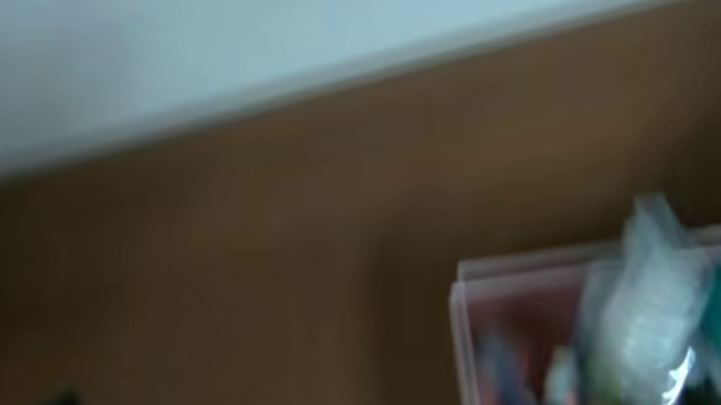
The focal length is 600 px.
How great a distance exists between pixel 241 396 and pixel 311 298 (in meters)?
0.091

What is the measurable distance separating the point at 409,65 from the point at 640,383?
36.2 cm

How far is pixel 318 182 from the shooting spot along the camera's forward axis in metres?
0.535

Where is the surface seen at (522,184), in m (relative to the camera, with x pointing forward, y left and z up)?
(0.490, -0.134, 0.015)

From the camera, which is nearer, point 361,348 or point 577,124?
point 361,348

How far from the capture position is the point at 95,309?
0.524m

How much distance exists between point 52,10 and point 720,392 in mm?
526

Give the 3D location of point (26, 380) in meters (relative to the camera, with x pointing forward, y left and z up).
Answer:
(0.507, 0.277, -0.148)

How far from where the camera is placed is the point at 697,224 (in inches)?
17.39

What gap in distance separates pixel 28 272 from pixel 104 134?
149 mm

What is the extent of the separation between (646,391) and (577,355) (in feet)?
0.298

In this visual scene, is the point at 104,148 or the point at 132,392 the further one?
the point at 104,148

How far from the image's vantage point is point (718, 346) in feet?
0.981

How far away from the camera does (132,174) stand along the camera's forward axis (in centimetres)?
58.6

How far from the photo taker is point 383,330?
1.507 feet

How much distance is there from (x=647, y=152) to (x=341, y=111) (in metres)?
0.270

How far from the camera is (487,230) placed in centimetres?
47.7

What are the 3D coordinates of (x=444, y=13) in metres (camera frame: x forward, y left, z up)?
(0.539, -0.076, 0.170)

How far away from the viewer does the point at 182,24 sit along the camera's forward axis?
50.8 centimetres

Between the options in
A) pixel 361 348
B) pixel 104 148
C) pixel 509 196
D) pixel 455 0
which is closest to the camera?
pixel 361 348

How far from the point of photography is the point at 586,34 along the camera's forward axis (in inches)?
21.51

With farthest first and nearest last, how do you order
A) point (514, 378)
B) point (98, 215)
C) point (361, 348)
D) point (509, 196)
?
point (98, 215)
point (509, 196)
point (361, 348)
point (514, 378)
